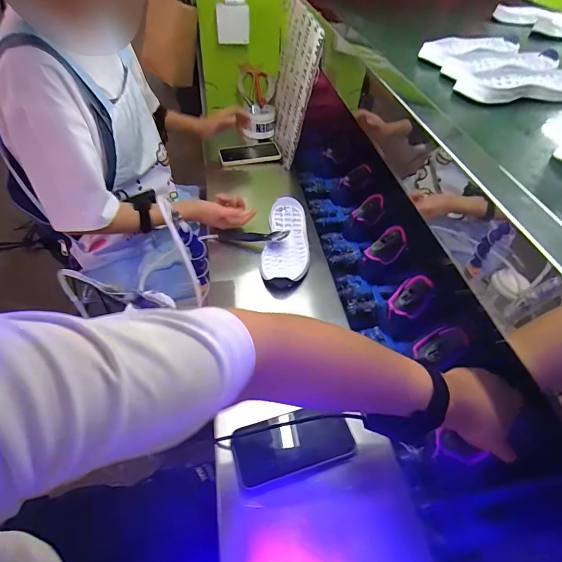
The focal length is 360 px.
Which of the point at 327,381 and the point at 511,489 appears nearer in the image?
the point at 327,381

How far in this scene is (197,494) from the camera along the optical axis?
2.080 ft

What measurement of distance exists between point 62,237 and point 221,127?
0.511 m

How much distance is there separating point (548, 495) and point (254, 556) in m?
0.481

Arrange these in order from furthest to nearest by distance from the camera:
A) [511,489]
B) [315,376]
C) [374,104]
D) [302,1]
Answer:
[374,104]
[302,1]
[511,489]
[315,376]

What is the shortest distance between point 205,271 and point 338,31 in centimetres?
88.0

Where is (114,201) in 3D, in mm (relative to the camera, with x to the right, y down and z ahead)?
(-314, -149, 684)

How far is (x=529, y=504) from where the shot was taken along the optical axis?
511 mm

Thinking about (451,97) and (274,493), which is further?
(274,493)

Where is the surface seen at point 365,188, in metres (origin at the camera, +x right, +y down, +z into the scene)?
(0.222, -0.243, 0.956)

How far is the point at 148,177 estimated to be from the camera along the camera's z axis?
2.779 feet

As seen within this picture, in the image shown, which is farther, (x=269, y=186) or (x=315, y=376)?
(x=269, y=186)

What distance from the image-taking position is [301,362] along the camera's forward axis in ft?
1.067

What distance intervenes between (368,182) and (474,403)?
689 mm

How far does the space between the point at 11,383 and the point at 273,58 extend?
1207 mm

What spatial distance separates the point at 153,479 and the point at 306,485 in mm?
266

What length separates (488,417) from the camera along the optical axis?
0.390 meters

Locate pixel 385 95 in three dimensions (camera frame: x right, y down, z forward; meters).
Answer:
(0.366, -0.649, 1.266)

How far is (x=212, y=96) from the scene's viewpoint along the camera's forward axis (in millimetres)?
1225

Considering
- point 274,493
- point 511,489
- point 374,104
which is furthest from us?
point 374,104

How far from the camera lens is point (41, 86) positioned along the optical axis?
0.548 metres

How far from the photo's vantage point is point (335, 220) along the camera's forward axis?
95.2 centimetres

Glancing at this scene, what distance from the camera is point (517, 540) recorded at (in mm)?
470
